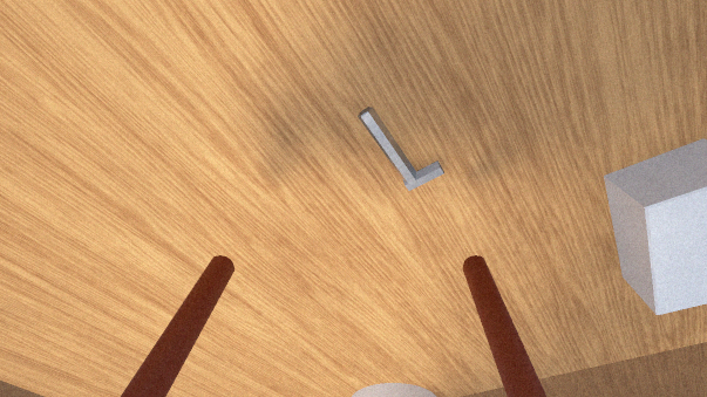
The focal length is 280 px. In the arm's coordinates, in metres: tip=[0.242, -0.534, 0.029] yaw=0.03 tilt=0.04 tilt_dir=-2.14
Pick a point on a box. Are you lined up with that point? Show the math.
Box: at (682, 225)
Spot straight below the gripper: (357, 192)
Gap right in the picture ≈ 0.144 m
Gap up in the picture ≈ 0.004 m
Picture right, in the arm's axes = (cos(yaw), sin(yaw)) = (cos(0.03), sin(0.03)) = (1.000, 0.030)
Picture up, in the arm's axes = (-sin(yaw), cos(yaw)) = (-0.030, 1.000)
Move = gap right · picture right + gap up · picture up = 0.144 · (1.000, 0.030) + 0.004 · (-0.030, 1.000) = (0.144, 0.008) m
New position = tip + move = (0.242, -0.534) + (0.144, 0.008) = (0.386, -0.526) m
Length of the move = √(0.144² + 0.008²) = 0.144 m
Lined up (within 0.02 m)? 0.144 ≥ 0.02, so no
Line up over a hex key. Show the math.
Hex key: at (396, 152)
Spot straight below the gripper: (357, 192)
Gap right in the picture ≈ 0.020 m
Gap up in the picture ≈ 0.027 m
Picture right, in the arm's axes = (cos(yaw), sin(yaw)) = (cos(0.03), sin(0.03)) = (1.000, 0.030)
Picture up, in the arm's axes = (-sin(yaw), cos(yaw)) = (-0.030, 1.000)
Move = gap right · picture right + gap up · picture up = 0.020 · (1.000, 0.030) + 0.027 · (-0.030, 1.000) = (0.019, 0.028) m
New position = tip + move = (0.242, -0.534) + (0.019, 0.028) = (0.261, -0.506) m
Length of the move = √(0.019² + 0.028²) = 0.034 m
Lined up already (within 0.02 m)? 0.034 ≥ 0.02, so no
